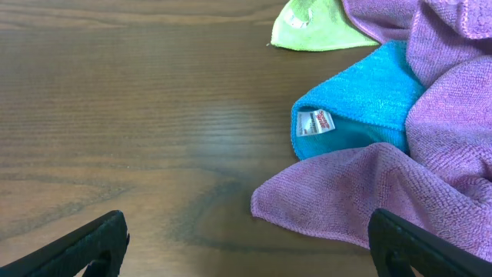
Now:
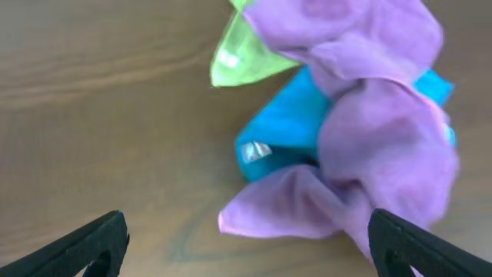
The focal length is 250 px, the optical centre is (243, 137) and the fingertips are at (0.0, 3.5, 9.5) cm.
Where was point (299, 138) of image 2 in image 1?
[380, 116]
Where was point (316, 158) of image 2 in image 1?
[402, 143]
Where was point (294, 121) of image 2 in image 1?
[373, 95]
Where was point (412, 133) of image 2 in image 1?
out of view
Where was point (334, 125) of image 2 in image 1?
[444, 97]
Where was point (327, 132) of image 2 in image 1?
[430, 105]
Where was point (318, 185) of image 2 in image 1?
[418, 168]
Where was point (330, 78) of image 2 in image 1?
[437, 43]
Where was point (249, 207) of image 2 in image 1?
[299, 187]
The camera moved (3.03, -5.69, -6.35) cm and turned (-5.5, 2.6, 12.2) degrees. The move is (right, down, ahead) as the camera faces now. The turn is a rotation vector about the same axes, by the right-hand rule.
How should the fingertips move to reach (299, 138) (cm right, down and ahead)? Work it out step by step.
Match in image 1: (380, 116)
Lens distortion: small
With the camera's turn undone = (380, 116) rotated by (5.5, -2.6, -12.2) degrees = (358, 65)
Disparity in y = 65 - 138 = -73 px
Pixels from centre = 65 - 137 = -72 px
Depth = (focal length * move down - pixels from centre * move ahead) / disparity = (250 * (-5.69) - (-72) * (-6.35)) / (-73) = (-1422.5 - 457.2) / (-73) = -1879.7 / (-73) = 25.7 cm
Right of the camera = (x - centre x) * depth / focal length = (299 - 243) * 25.7 / 250 = 5.8 cm
Down from the camera = (y - centre y) * depth / focal length = (138 - 137) * 25.7 / 250 = 0.1 cm
Offset = (right, down, depth) - fingertips = (5.8, 0.1, 25.7) - (0.0, 3.5, 9.5) = (5.8, -3.4, 16.2) cm
Between the fingers? no
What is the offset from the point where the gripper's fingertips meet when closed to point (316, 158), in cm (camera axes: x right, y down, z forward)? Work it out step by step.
Match in image 1: (402, 143)
Lens distortion: small
With the camera's turn undone = (402, 143) rotated by (5.5, -2.6, -12.2) degrees = (383, 87)
Disparity in y = 87 - 158 = -71 px
Pixels from centre = 87 - 137 = -50 px
Depth = (focal length * move down - pixels from centre * move ahead) / disparity = (250 * (-5.69) - (-50) * (-6.35)) / (-71) = (-1422.5 - 317.5) / (-71) = -1740 / (-71) = 24.5 cm
Right of the camera = (x - centre x) * depth / focal length = (316 - 243) * 24.5 / 250 = 7.2 cm
Down from the camera = (y - centre y) * depth / focal length = (158 - 137) * 24.5 / 250 = 2.1 cm
Offset = (right, down, depth) - fingertips = (7.2, 2.1, 24.5) - (0.0, 3.5, 9.5) = (7.2, -1.4, 15.0) cm
Between the fingers? no
